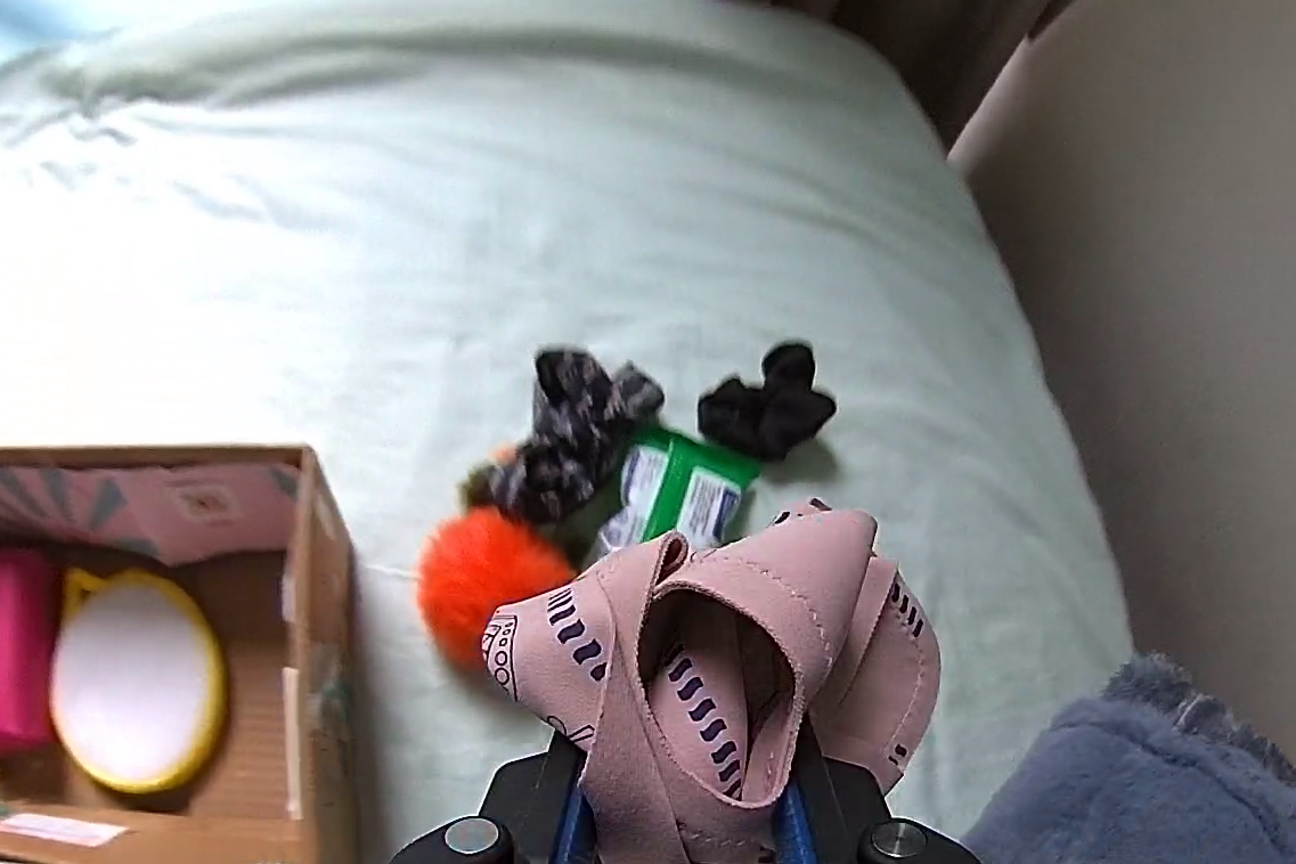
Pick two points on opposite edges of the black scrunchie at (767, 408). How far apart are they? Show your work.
True size ~ 6.6 cm
Opposite edges: (717, 444), (813, 380)
Apparent size = sqrt((813 - 717)**2 + (444 - 380)**2) = 115 px
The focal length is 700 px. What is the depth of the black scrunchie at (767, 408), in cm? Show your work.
Depth = focal length * true size / apparent size = 700 * 6.6 / 115 = 40.2 cm
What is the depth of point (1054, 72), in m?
0.58
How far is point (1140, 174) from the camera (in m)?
0.52
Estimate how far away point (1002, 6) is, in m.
0.57
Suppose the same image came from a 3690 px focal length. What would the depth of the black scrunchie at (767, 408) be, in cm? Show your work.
Depth = focal length * true size / apparent size = 3690 * 6.6 / 115 = 211.8 cm
